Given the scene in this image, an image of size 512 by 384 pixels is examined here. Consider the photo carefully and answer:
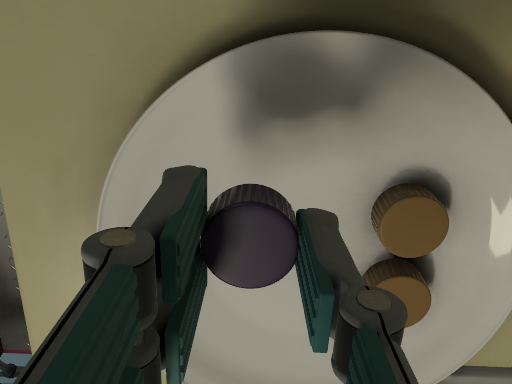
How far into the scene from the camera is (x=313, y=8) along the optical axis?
0.179 m

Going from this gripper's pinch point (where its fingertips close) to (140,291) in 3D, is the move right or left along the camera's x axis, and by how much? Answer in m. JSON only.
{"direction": "left", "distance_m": 0.022}

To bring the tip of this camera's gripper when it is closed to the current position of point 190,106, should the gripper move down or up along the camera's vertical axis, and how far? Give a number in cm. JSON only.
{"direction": "up", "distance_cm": 5.5}

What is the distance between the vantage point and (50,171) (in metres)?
0.207

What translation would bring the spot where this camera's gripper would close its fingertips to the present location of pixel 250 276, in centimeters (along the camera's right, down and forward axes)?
(0.0, 0.7, 0.7)

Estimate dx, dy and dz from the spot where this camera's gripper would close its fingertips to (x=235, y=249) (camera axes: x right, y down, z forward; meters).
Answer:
(-0.004, -0.002, 0.003)

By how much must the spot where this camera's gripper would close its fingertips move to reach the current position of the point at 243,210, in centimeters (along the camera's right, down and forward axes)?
(-0.2, -1.4, -0.2)

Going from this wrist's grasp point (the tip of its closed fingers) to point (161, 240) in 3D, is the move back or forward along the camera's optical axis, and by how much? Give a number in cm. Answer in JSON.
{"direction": "back", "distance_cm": 3.6}

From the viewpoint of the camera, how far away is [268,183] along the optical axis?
201 millimetres

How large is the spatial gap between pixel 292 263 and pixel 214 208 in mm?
30

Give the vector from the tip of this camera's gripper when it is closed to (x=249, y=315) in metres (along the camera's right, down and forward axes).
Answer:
(-0.002, 0.045, 0.098)

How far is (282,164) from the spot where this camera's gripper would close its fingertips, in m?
0.075

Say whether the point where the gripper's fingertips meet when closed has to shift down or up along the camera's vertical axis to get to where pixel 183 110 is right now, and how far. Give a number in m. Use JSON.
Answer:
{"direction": "up", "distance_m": 0.053}

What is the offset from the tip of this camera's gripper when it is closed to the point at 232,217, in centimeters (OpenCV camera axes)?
(-0.5, -1.2, -0.1)

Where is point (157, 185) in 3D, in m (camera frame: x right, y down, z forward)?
(-0.044, -0.003, 0.197)

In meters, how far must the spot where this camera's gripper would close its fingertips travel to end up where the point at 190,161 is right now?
0.076

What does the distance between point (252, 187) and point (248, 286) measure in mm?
32

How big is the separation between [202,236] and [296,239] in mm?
29

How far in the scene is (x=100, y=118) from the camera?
19.7cm

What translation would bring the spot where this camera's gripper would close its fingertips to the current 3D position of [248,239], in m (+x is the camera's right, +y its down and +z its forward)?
(0.000, -0.005, 0.002)
